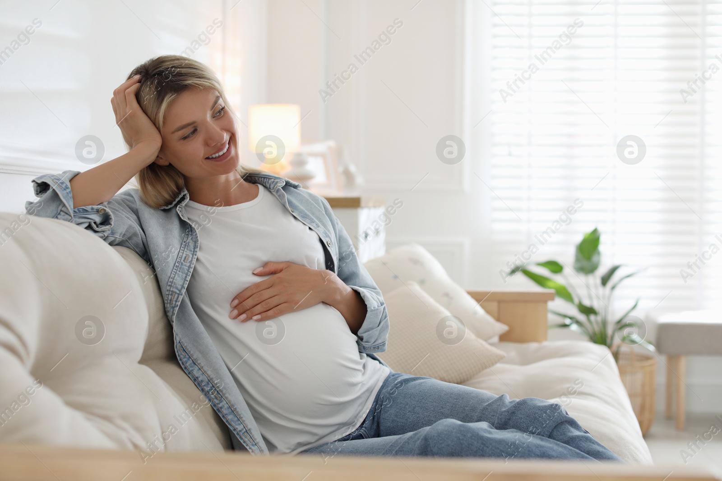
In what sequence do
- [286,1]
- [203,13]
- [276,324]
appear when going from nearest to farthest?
[276,324] < [203,13] < [286,1]

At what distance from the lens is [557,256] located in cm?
344

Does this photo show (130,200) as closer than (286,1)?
Yes

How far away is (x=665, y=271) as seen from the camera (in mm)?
3371

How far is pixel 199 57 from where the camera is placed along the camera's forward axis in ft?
8.02

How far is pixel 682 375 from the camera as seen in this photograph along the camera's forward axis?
3.01 m

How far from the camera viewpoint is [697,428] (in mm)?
3004

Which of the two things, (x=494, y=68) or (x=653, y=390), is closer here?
(x=653, y=390)

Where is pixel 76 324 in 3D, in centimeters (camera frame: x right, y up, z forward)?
(-39, -12, 74)

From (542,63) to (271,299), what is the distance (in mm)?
2991

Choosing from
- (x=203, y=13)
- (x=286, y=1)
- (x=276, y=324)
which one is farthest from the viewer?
(x=286, y=1)

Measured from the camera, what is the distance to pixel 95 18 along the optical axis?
157cm

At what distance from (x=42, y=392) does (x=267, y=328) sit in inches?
18.7

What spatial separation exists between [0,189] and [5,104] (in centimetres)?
19

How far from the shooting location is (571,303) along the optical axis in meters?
3.00

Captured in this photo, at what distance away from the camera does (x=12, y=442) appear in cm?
57

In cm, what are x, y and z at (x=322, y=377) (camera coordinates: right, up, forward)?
(-8, -27, 106)

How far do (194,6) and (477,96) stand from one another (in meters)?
1.88

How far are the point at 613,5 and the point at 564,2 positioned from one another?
0.29m

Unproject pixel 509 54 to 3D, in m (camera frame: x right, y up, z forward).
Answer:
(0.96, 1.19, 3.46)

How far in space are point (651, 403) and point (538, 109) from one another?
72.6 inches

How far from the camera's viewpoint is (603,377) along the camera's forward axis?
1662 millimetres

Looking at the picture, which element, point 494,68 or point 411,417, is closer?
point 411,417
